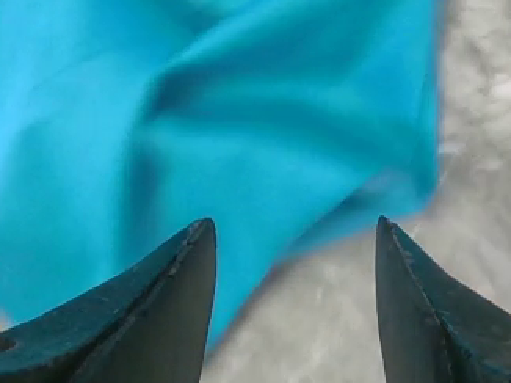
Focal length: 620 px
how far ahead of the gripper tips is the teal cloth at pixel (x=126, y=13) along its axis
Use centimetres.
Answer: 11.2
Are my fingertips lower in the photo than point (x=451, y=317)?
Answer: no
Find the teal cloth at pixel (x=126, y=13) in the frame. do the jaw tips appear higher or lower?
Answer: lower
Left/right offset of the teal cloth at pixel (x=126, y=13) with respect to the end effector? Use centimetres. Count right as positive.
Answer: -6.8
